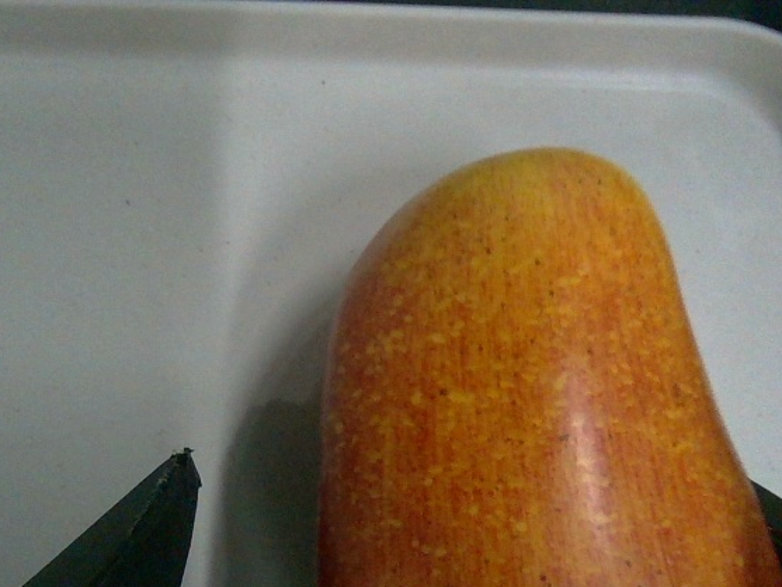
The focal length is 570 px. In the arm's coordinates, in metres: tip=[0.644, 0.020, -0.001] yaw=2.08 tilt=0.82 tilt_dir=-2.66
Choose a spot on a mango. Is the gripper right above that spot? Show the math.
Mango: pixel (538, 506)
Going straight down, the gripper lands at: (424, 477)
Gap right in the picture ≈ 0.008 m
Gap up in the picture ≈ -0.006 m
Picture right, in the arm's axes = (cos(yaw), sin(yaw)) = (cos(2.08), sin(2.08)) = (-0.487, 0.873)
Picture up, in the arm's axes = (-sin(yaw), cos(yaw)) = (-0.873, -0.487)
Move = gap right × picture right + gap up × picture up = 0.008 × (-0.487, 0.873) + (-0.006) × (-0.873, -0.487) = (0.001, 0.010) m
Goal = tip + move = (0.644, 0.020) + (0.001, 0.010) = (0.645, 0.030) m
Distance to move = √(0.001² + 0.010²) = 0.010 m
Lined up (within 0.02 m)? 0.010 < 0.02, so yes
